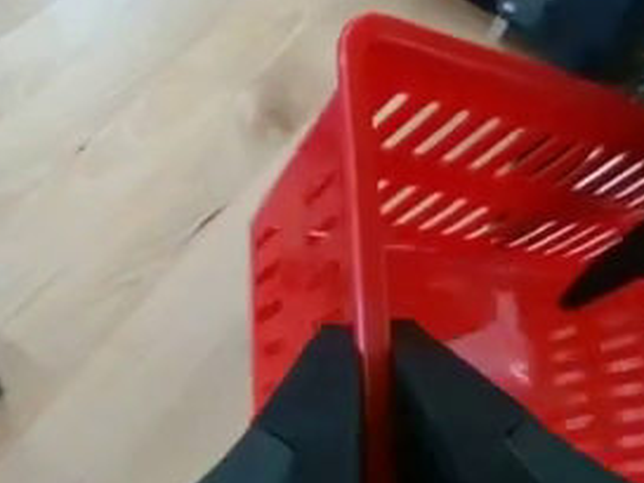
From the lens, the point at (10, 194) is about 416 mm away.
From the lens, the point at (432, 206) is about 177 mm away.
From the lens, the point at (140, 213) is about 427 mm away.
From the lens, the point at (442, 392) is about 83 mm away.
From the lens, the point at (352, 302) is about 105 mm away.
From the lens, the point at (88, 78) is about 469 mm away.
